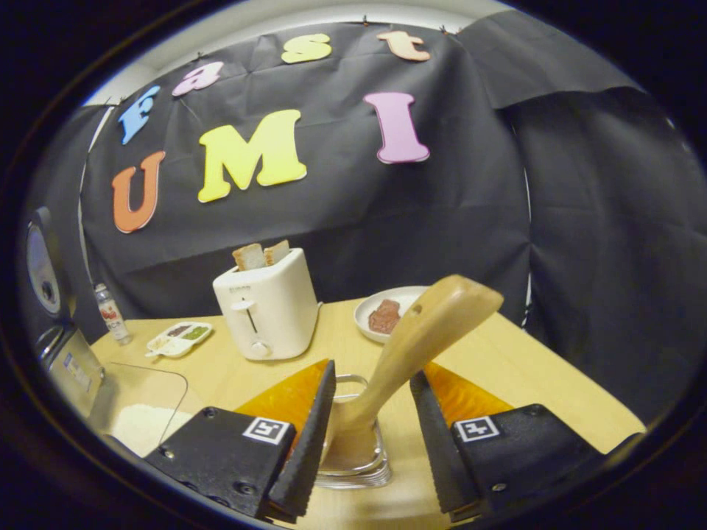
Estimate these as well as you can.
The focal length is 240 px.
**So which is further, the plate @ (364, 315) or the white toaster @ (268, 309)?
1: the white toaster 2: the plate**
2

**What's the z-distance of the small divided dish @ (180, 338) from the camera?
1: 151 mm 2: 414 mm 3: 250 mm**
2

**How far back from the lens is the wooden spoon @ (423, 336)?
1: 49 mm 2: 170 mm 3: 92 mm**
3

